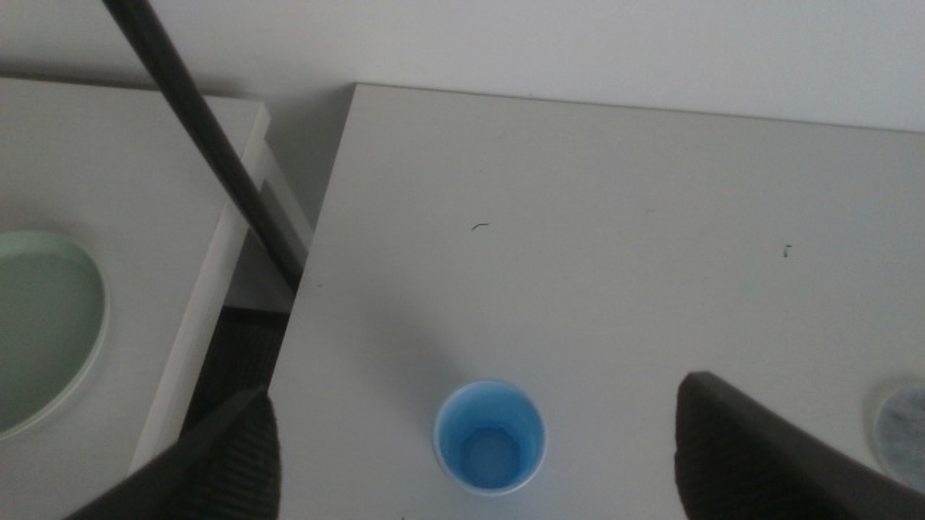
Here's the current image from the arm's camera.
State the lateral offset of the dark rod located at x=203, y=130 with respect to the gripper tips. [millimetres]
left by 171 mm

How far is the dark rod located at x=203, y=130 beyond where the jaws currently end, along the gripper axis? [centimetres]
32.7 cm

